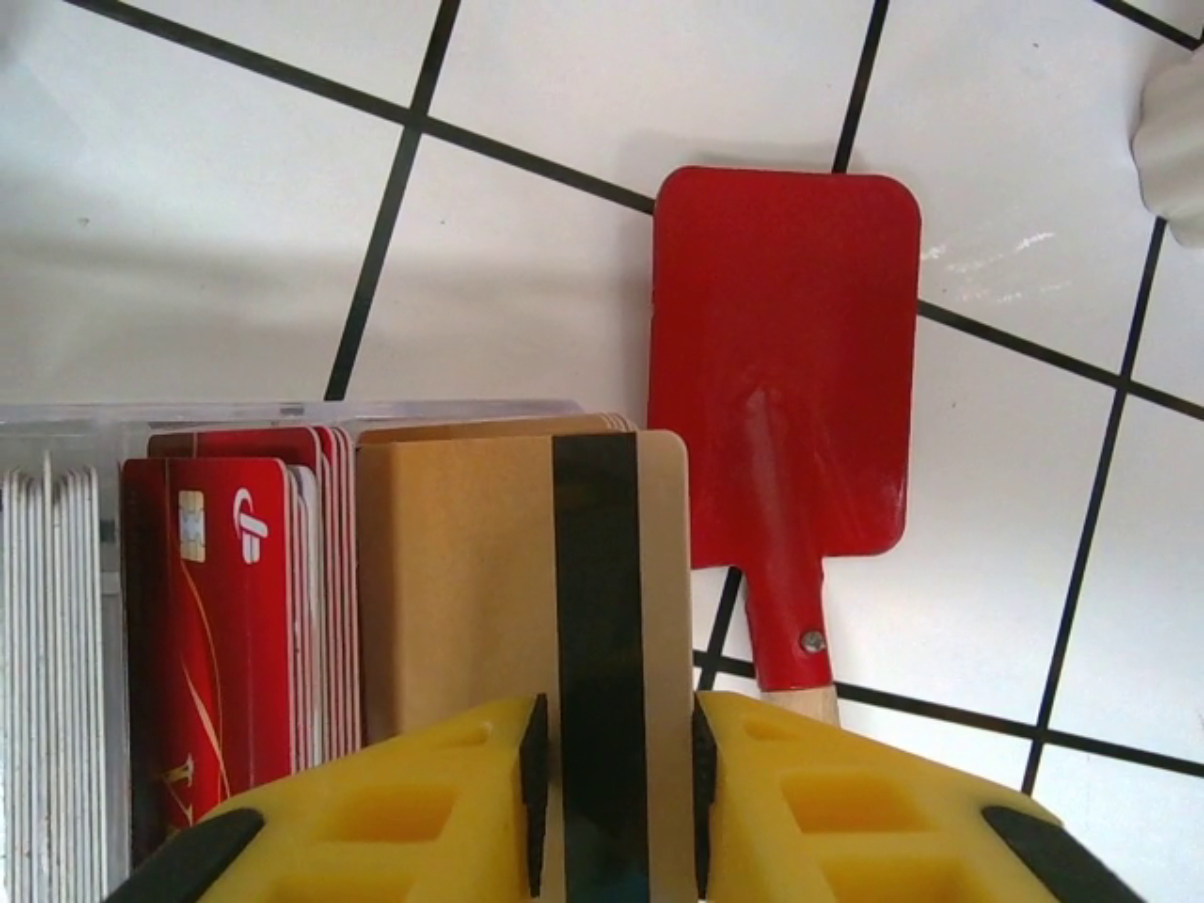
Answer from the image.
Physically, the red shovel is about 11.7 cm in length.
In the depth comparison of the gold-tan card and the red shovel, the closer one is the gold-tan card.
distance from the gold-tan card near (471, 565) to the red shovel near (781, 360) is roughly 10.3 cm
